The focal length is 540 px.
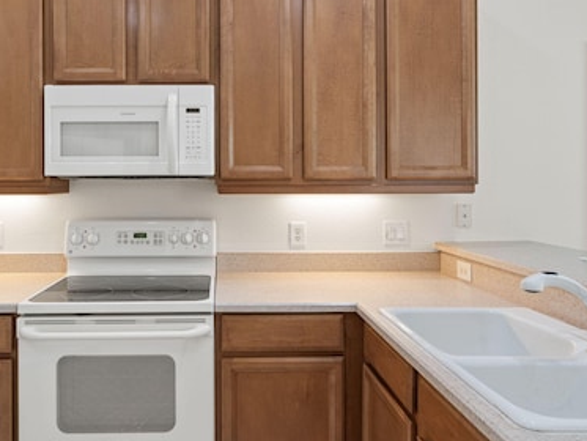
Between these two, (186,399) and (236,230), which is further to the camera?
(236,230)

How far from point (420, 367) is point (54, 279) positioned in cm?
171

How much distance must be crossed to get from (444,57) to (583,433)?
1695mm

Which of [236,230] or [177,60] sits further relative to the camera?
[236,230]

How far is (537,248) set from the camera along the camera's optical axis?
2.60m

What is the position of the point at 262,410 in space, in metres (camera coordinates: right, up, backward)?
(-0.13, -0.71, -2.07)

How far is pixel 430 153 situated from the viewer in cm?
239

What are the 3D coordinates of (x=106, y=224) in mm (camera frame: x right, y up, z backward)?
(-870, -19, -2417)

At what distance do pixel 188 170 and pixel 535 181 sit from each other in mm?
1749

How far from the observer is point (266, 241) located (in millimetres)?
2664

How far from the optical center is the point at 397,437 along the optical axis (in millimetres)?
1709

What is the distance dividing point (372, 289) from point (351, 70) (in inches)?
36.4

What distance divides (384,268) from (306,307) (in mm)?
772

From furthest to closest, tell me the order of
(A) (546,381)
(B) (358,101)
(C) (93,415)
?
(B) (358,101), (C) (93,415), (A) (546,381)

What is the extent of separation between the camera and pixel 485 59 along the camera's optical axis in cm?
277

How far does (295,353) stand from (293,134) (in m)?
0.89

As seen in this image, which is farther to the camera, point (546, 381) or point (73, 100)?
point (73, 100)

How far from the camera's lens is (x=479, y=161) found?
2.80 m

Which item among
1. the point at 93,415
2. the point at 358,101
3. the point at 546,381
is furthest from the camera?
the point at 358,101

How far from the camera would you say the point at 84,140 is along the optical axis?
2.18 metres

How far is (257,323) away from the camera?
2053 mm

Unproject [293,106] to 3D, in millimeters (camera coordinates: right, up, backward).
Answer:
(-4, 490, -2297)

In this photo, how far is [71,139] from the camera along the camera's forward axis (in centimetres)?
216
